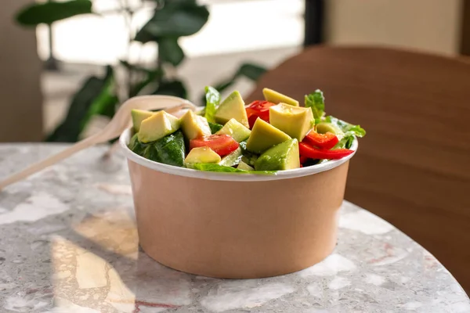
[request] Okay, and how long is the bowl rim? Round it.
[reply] 14 cm.
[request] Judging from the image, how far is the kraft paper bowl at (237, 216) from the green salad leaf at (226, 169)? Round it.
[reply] 4 cm.
